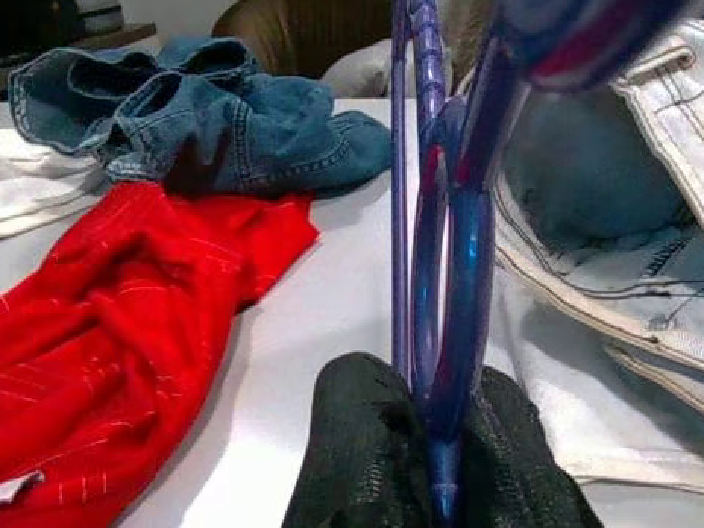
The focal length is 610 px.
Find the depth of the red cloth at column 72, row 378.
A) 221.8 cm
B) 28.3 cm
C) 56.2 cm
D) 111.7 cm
B) 28.3 cm
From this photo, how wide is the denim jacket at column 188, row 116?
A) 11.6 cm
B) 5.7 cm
A) 11.6 cm
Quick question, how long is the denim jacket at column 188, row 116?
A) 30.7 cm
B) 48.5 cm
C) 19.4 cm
A) 30.7 cm
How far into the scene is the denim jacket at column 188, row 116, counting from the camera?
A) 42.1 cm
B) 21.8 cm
A) 42.1 cm
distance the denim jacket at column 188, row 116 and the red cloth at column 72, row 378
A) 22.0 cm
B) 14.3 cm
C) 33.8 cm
A) 22.0 cm
